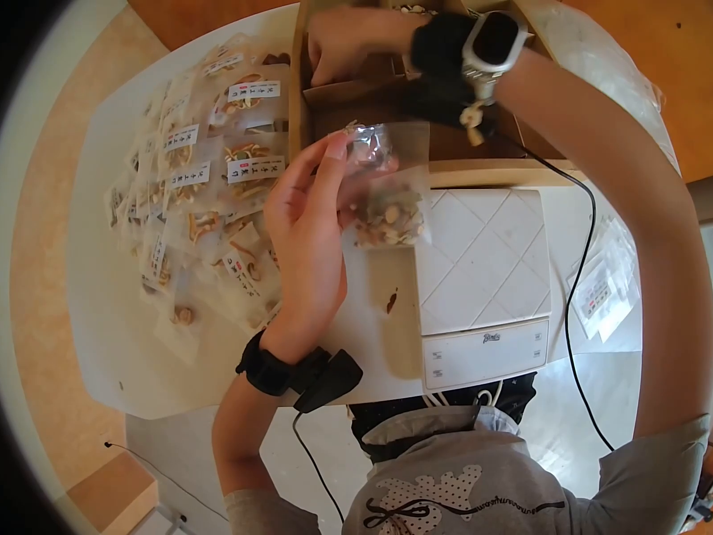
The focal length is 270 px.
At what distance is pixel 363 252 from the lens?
0.250m

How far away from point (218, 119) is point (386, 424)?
1.468 feet

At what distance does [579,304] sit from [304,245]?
28.9 cm

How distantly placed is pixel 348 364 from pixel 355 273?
0.082 m

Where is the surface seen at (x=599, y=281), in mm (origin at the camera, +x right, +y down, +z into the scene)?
(277, 17, 223)

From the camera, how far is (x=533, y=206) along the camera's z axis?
0.210m

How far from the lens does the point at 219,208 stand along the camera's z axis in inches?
8.38

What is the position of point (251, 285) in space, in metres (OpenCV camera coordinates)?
(-0.094, 0.016, 0.230)

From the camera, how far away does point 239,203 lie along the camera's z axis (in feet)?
0.702

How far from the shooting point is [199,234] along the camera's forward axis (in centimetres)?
22.3

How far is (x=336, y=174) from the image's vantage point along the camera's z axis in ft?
0.524

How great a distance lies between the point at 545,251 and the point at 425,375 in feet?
0.520

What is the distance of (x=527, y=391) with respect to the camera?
38.8cm

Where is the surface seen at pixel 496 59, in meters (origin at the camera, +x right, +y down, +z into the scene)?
(0.060, -0.098, 0.087)

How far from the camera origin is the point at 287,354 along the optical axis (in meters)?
0.180

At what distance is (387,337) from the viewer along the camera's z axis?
24.7 cm

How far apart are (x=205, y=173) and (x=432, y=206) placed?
0.200m
